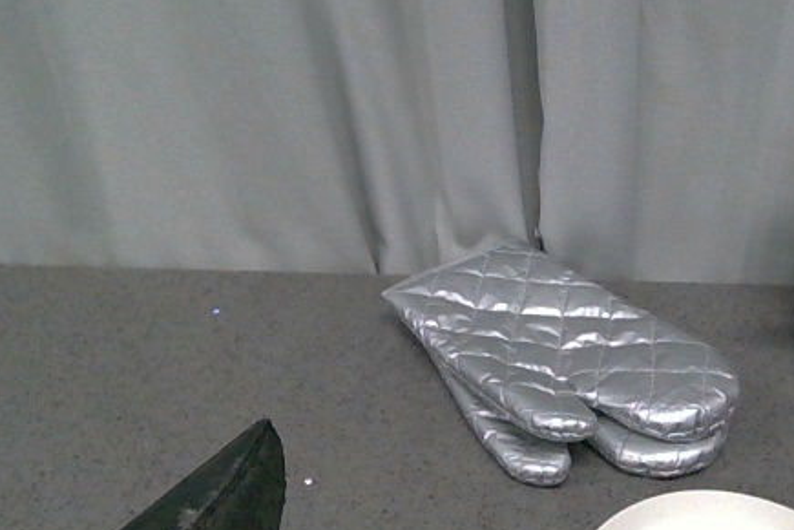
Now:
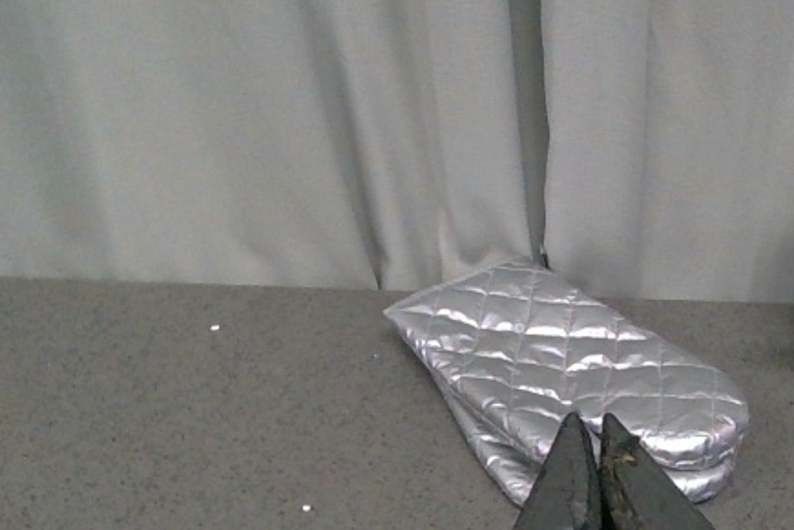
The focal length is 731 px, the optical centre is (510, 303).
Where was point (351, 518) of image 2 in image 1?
[352, 490]
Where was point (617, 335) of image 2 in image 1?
[611, 314]
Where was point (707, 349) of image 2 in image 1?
[700, 329]
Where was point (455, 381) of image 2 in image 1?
[452, 358]
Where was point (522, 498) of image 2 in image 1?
[519, 469]
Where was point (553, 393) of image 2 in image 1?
[549, 370]
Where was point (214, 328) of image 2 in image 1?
[215, 311]
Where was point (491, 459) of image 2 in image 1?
[488, 433]
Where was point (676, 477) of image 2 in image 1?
[669, 449]
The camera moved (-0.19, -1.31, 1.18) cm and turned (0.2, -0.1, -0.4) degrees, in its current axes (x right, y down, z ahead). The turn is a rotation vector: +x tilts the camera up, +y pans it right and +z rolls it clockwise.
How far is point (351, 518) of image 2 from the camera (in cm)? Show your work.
In image 1: (352, 490)
Lens distortion: small
Without the rotation = (352, 490) rotated by (-0.2, 0.1, 0.4) degrees = (352, 492)
Shift in y = 492 - 518 = -26 px
Pixels from centre = 492 - 303 = 189 px
Depth = (focal length * move down - pixels from centre * move ahead) / shift = (731 * (-1.31) - 189 * 1.18) / (-26) = (-957.61 - 223.02) / (-26) = -1180.63 / (-26) = 45.4 cm
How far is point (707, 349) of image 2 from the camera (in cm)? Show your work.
In image 1: (700, 329)
Lens distortion: small
Without the rotation = (700, 329) rotated by (-0.2, 0.1, 0.4) degrees = (701, 333)
Shift in y = 333 - 349 = -16 px
Pixels from centre = 333 - 303 = 30 px
Depth = (focal length * move down - pixels from centre * move ahead) / shift = (731 * (-1.31) - 30 * 1.18) / (-16) = (-957.61 - 35.4) / (-16) = -993.01 / (-16) = 62.1 cm
